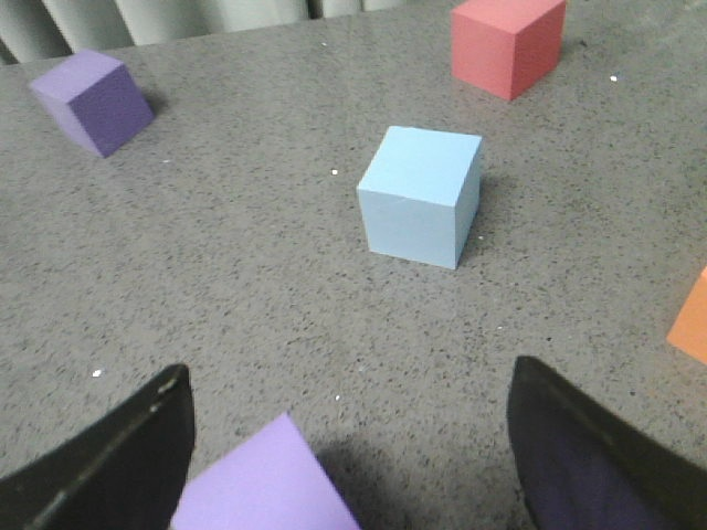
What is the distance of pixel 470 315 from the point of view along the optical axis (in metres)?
0.326

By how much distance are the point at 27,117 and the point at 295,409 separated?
1.422 feet

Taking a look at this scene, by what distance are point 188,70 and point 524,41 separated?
1.069 feet

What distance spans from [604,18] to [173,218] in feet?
1.344

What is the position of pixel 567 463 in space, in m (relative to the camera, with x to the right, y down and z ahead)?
(0.035, 0.034, 0.088)

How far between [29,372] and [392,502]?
24.7 cm

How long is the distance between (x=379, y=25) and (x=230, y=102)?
0.168 metres

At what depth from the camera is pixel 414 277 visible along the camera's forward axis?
34.9cm

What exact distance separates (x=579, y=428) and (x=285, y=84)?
469 millimetres

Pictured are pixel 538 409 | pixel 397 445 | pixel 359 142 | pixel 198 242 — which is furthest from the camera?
pixel 359 142

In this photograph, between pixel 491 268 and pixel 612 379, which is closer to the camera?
pixel 612 379

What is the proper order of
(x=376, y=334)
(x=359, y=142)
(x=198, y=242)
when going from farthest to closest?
(x=359, y=142)
(x=198, y=242)
(x=376, y=334)

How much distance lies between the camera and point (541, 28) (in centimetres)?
41.0

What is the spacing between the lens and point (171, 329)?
0.355 m

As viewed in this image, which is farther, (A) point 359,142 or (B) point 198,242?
(A) point 359,142

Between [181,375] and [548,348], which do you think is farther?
[548,348]

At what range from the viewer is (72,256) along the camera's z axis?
0.412 metres

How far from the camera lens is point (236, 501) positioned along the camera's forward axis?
0.223 m

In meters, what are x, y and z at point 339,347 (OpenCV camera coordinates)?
(-0.006, 0.057, 0.327)

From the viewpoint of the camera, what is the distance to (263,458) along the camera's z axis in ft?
0.761

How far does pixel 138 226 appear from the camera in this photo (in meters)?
0.419

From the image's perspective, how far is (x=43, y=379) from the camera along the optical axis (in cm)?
34.9

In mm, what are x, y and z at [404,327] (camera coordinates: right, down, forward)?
(33, 45, 328)
